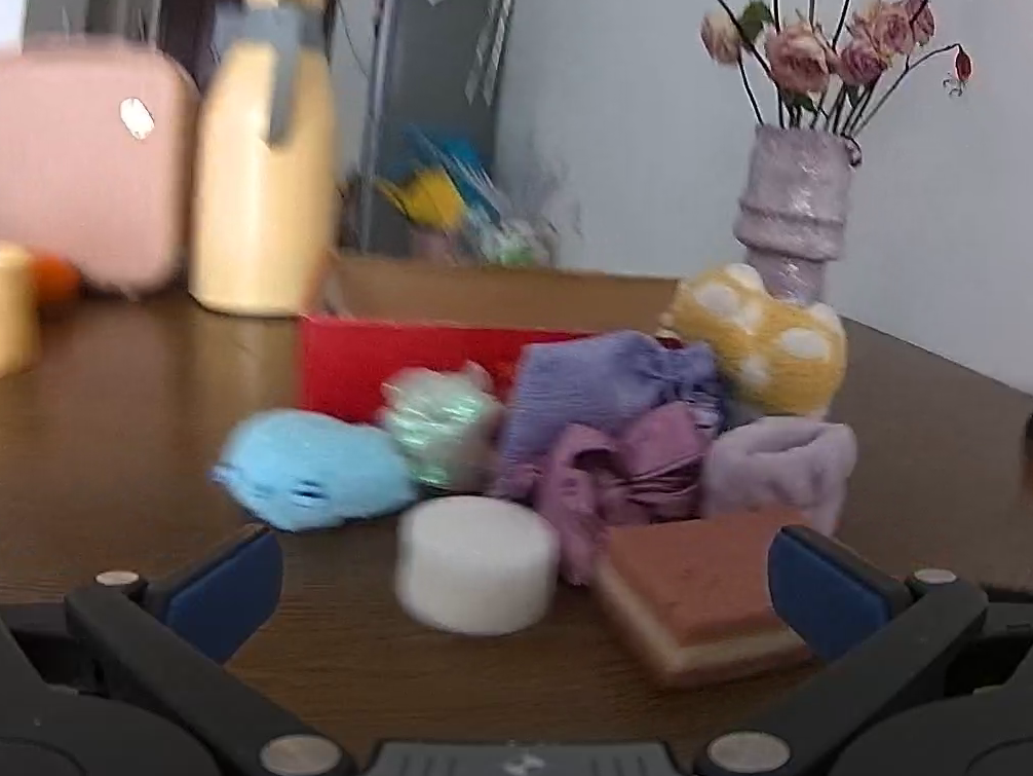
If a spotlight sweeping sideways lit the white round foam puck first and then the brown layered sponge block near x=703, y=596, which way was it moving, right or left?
right
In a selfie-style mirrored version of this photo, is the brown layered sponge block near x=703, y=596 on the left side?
yes
